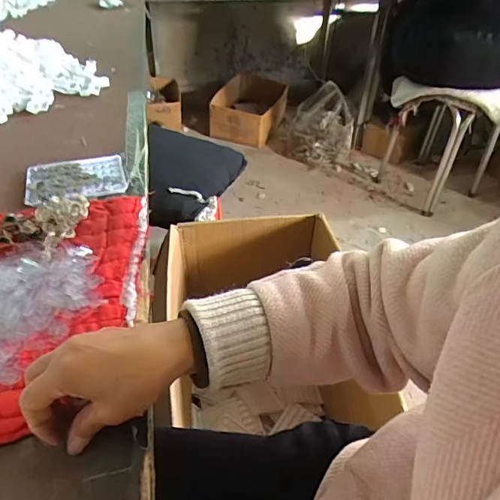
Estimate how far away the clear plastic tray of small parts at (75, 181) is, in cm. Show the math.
Edges: (24, 187), (125, 173)
Real size: about 14.4 cm
Size in the image = sqrt((125 - 24)^2 + (187 - 173)^2) = 102 px
Focal length: about 440 px
Distance from the camera = focal length * real size / size in the image = 440 * 14.4 / 102 = 62.1 cm
